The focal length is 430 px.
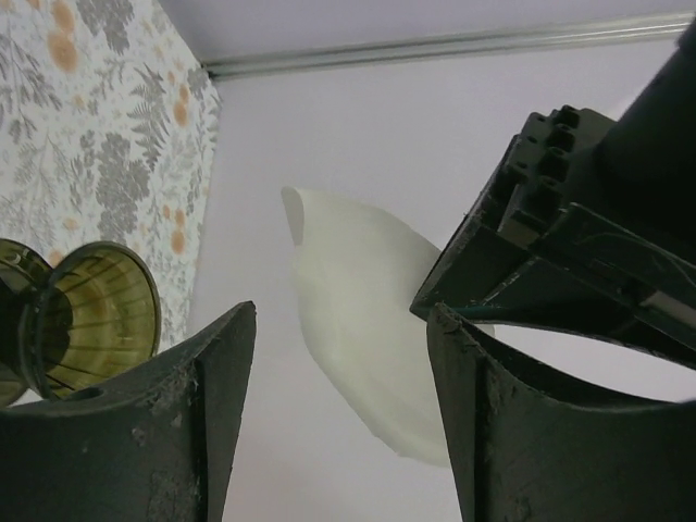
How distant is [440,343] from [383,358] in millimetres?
76

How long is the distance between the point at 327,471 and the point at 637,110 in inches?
24.72

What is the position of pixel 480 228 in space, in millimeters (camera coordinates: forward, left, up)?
(138, -43, 11)

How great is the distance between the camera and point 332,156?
78.2cm

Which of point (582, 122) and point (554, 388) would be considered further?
point (582, 122)

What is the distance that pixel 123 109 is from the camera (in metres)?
0.57

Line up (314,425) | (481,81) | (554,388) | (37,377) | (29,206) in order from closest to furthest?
(554,388), (37,377), (29,206), (314,425), (481,81)

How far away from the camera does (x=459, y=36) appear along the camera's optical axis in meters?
0.77

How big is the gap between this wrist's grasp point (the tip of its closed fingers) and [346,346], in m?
0.06

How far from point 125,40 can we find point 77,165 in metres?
0.21

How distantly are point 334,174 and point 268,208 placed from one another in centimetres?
13.5

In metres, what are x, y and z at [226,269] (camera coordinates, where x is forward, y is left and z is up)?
(0.748, 0.210, -0.012)

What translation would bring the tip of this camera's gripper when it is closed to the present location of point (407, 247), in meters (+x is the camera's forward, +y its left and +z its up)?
(0.060, -0.032, 0.025)

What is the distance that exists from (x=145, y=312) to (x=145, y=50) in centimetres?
49.4

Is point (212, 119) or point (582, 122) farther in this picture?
point (212, 119)

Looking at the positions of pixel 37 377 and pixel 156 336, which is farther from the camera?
pixel 156 336

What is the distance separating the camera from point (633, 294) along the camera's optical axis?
0.12m

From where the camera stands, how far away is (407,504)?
595mm

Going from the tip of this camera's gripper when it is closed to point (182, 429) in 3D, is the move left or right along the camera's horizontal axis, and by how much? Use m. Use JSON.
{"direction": "left", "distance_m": 0.030}

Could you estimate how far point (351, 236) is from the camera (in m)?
0.21

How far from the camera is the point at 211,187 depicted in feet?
2.64

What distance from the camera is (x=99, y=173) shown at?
0.53 m

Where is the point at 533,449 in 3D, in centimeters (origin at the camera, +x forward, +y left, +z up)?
(6.8, -3.0, -3.0)

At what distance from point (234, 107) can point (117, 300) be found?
0.66m

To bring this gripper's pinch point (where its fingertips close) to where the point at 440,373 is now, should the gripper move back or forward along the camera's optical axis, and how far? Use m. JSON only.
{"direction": "back", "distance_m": 0.019}

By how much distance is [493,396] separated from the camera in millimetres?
85

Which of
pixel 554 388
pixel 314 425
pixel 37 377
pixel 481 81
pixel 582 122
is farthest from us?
pixel 481 81
